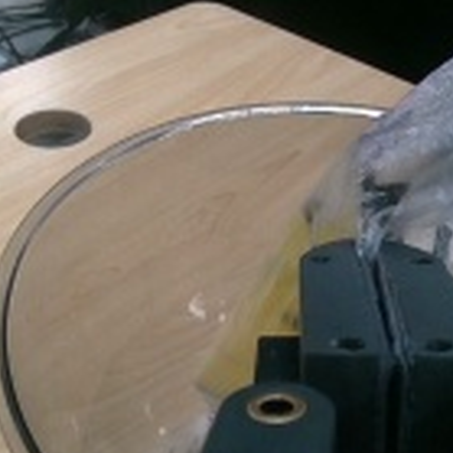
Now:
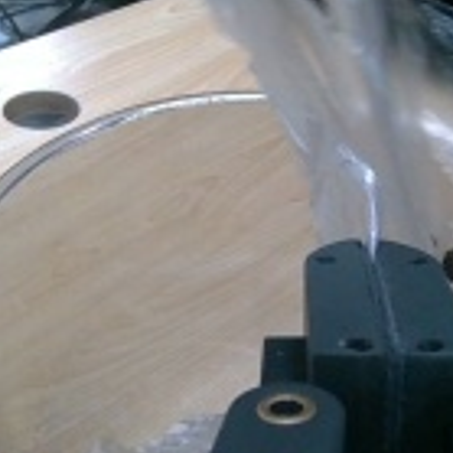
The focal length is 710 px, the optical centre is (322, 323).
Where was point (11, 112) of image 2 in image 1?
[22, 131]
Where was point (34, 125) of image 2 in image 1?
[45, 144]
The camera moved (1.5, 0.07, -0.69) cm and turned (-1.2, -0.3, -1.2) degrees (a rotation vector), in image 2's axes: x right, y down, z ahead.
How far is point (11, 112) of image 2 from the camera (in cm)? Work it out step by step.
Same point in image 1: (22, 131)
Lens distortion: small
With the camera's turn undone = (22, 131) rotated by (1.2, 0.3, 1.2) degrees = (29, 109)
Disparity in x = 29 − 11 = 18 px
Pixels from centre = 29 − 322 = -293 px
Depth = (focal length × move right − pixels from centre × move ahead) / disparity = (710 × 1.5 − (-293) × (-0.69)) / 18 = (1065 − 202.17) / 18 = 862.83 / 18 = 47.9 cm
